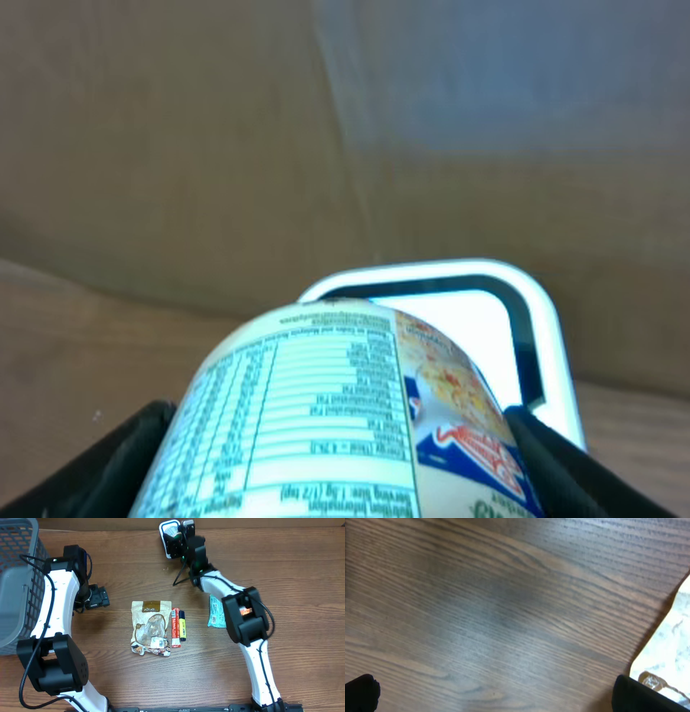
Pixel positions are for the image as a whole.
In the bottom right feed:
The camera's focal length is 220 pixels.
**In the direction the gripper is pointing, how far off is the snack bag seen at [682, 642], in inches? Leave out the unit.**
3.2

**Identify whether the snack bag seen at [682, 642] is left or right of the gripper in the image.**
right

